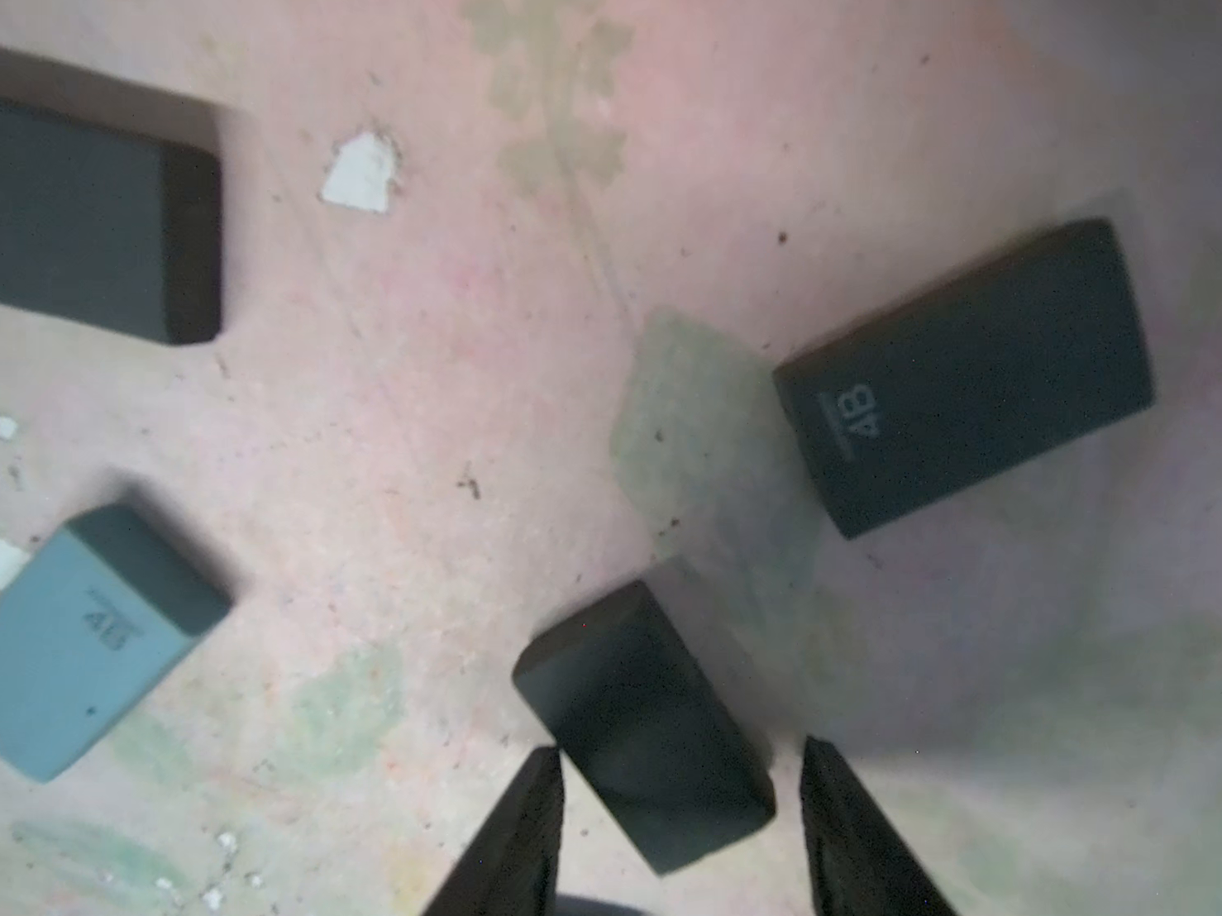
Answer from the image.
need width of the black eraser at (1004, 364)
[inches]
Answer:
1.0in
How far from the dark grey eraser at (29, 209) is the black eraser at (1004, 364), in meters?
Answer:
0.129m
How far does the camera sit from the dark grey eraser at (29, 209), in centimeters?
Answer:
7.2cm
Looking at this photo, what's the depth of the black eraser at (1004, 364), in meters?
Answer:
0.074m
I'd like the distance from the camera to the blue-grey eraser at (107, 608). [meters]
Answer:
0.088m
